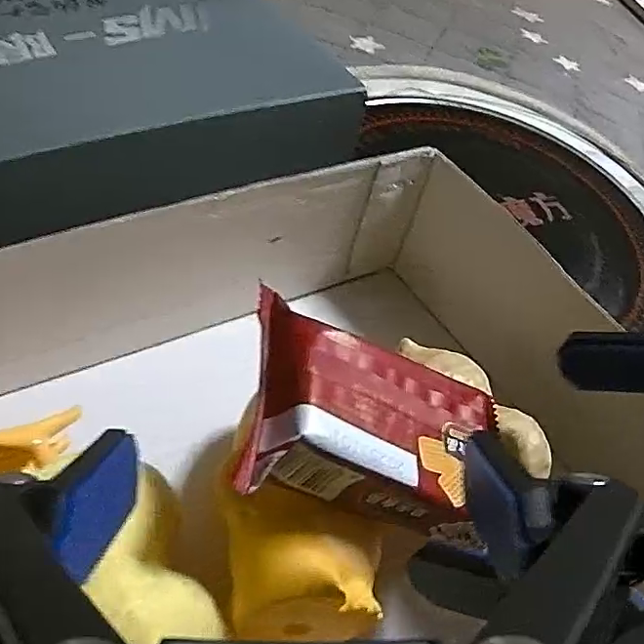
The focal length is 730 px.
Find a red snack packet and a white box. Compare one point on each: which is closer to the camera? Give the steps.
Red snack packet: at (364, 430), depth ≈ 17.6 cm
White box: at (91, 284), depth ≈ 23.7 cm
Compare the depths: 17.6 < 23.7
Closer to the camera: red snack packet
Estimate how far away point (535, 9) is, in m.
0.623
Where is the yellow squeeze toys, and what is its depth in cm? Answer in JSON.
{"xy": [296, 567], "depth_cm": 17.3}
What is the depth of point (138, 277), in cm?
24.7
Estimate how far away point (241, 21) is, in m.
0.339
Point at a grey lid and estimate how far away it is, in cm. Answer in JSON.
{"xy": [13, 89], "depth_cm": 27.3}
